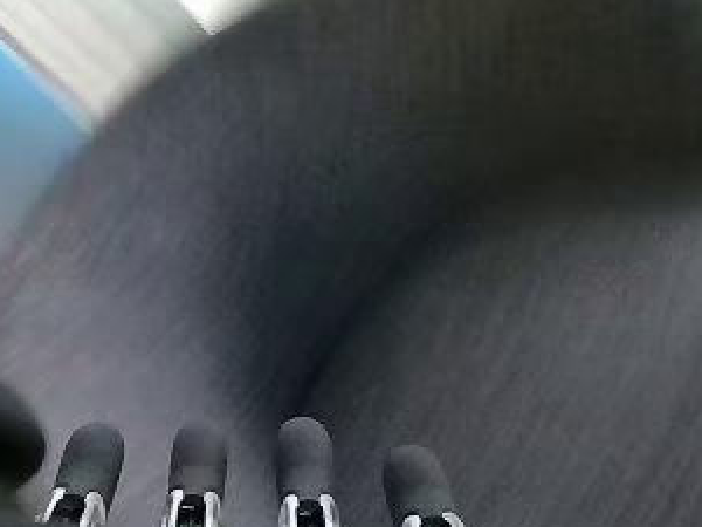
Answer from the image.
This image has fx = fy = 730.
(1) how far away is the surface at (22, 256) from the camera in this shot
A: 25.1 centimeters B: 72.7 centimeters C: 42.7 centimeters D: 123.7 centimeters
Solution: B: 72.7 centimeters
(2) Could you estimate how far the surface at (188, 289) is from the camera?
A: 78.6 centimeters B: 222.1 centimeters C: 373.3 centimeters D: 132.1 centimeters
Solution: A: 78.6 centimeters
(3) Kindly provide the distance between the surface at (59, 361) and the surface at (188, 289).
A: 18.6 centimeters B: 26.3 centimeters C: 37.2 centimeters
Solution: A: 18.6 centimeters
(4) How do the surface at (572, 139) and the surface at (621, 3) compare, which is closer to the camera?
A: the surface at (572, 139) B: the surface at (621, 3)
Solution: B: the surface at (621, 3)
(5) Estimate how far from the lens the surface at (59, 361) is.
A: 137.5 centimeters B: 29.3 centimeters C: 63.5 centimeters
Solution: C: 63.5 centimeters
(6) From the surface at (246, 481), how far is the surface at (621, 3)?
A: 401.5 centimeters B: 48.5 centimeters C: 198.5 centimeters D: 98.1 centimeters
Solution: B: 48.5 centimeters
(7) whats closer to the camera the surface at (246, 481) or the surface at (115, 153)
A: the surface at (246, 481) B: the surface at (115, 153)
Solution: A: the surface at (246, 481)
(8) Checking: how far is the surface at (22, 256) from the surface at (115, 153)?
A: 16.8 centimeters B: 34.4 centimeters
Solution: A: 16.8 centimeters
